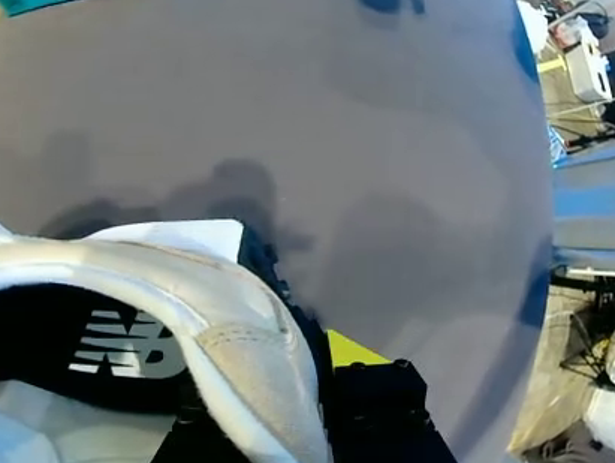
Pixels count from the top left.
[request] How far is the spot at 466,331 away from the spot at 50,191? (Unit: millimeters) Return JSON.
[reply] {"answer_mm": 569}
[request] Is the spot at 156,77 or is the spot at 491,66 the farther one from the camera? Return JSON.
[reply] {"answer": "spot at 491,66"}
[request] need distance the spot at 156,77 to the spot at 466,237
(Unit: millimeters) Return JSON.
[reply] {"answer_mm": 437}
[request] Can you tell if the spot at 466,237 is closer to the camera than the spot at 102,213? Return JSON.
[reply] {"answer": false}
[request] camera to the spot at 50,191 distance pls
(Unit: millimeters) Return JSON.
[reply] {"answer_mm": 279}
